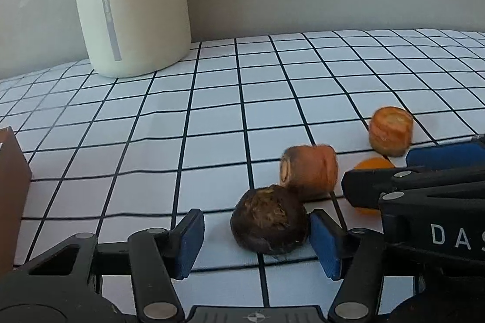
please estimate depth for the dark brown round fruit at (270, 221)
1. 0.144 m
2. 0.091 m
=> 1
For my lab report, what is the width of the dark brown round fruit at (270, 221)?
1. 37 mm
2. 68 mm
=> 1
